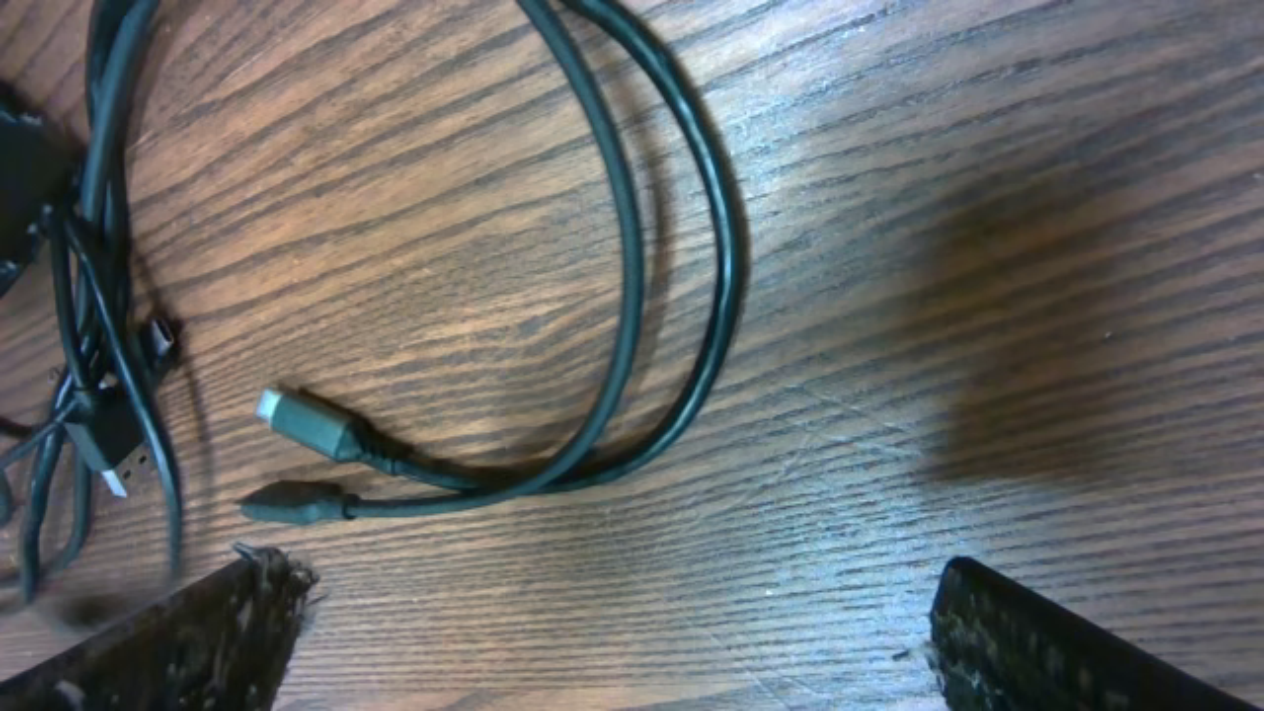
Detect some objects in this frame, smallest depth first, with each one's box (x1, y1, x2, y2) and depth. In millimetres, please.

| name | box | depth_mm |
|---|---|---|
| black cable bundle | [243, 0, 745, 523] | 155 |
| black cable bundle | [0, 0, 182, 602] | 160 |

